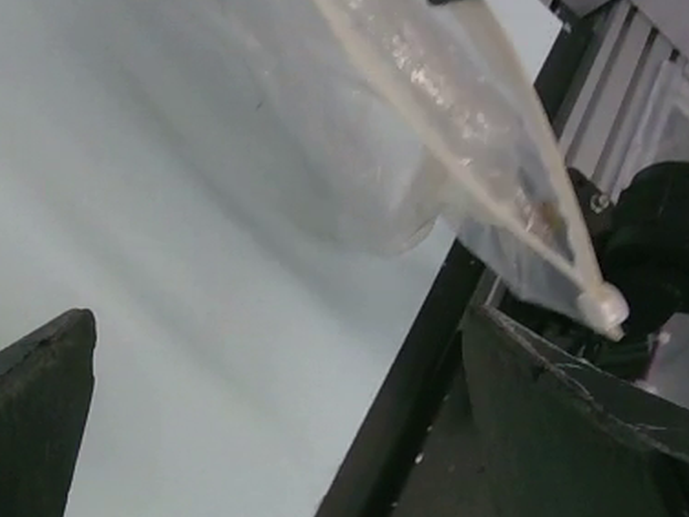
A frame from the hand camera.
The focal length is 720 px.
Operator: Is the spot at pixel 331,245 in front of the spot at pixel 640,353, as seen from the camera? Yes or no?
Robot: yes
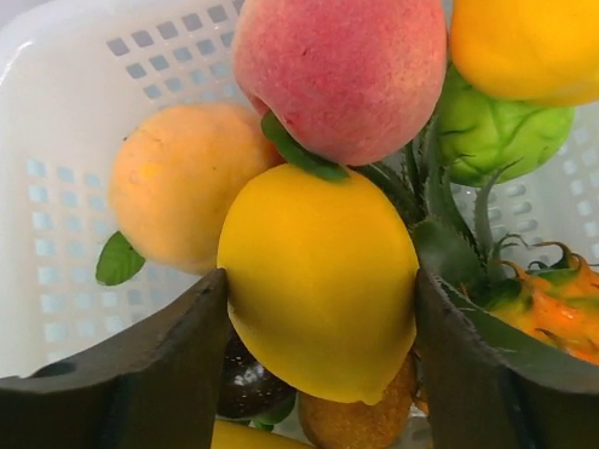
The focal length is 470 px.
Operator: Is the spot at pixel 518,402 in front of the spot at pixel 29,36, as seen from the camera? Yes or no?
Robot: yes
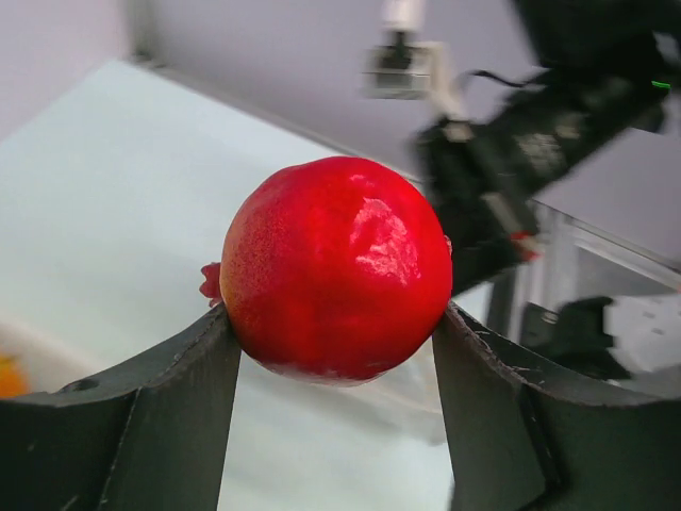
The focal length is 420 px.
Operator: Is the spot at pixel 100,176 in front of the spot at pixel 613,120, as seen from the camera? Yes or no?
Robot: no
